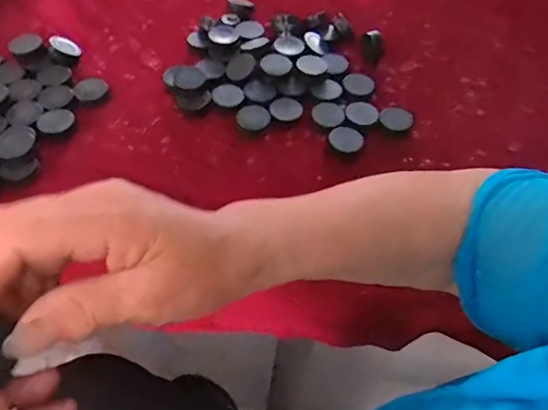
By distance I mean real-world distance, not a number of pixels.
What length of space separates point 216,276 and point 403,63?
39.9 cm

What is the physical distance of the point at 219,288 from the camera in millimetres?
230

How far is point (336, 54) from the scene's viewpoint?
534mm

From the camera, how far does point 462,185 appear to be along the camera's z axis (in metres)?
0.351

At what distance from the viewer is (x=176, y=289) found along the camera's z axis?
215 millimetres

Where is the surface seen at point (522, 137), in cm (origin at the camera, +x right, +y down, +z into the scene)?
(27.5, -7.5, 54.6)

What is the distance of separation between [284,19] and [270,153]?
18.9 cm

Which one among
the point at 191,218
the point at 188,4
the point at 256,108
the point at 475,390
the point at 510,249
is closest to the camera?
the point at 191,218

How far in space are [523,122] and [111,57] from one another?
0.445 metres

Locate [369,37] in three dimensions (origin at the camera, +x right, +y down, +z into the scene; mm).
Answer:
(102, -179, 527)

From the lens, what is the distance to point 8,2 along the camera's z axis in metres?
0.575

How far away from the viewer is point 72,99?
48.4cm

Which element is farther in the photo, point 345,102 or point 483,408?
point 345,102

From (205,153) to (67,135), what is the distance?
0.418 feet

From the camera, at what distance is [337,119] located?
0.482m

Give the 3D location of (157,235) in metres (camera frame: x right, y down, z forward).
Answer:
(-0.051, 0.013, 0.217)

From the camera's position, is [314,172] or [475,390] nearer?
[475,390]

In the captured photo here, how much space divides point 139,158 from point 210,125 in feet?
0.253

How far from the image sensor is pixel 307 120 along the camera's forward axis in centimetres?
47.8

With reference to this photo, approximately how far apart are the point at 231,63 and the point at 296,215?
27.6cm

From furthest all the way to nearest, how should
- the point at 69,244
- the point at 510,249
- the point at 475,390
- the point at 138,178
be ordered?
the point at 138,178, the point at 510,249, the point at 475,390, the point at 69,244

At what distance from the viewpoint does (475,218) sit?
0.317 m

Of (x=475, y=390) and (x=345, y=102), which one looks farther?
(x=345, y=102)
